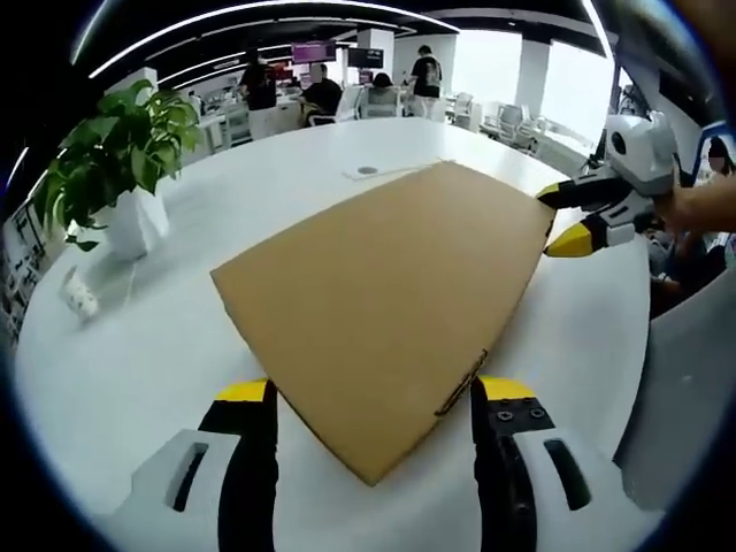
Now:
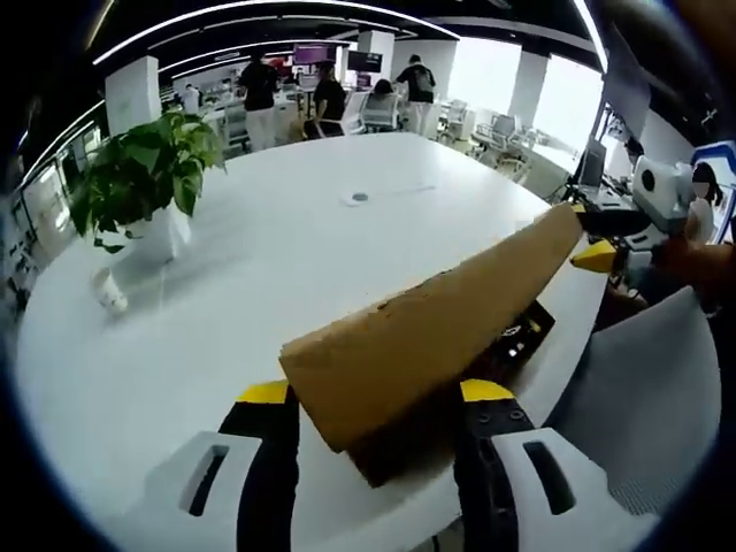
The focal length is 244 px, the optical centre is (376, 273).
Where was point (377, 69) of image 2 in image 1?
[379, 65]
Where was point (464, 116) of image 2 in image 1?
[470, 109]
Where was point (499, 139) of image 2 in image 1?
[508, 129]
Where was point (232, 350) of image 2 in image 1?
[193, 363]
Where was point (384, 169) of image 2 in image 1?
[394, 146]
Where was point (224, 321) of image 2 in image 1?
[188, 324]
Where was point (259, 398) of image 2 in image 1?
on the gripper
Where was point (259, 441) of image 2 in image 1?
on the gripper
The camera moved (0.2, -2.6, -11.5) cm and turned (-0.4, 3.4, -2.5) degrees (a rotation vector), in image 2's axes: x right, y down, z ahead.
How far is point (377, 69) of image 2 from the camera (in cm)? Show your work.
In image 1: (379, 65)
Lens distortion: too large to triangulate
Depth ~ 286.9 cm
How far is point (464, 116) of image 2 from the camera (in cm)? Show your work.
In image 1: (470, 109)
Lens distortion: too large to triangulate
Depth ~ 372.5 cm
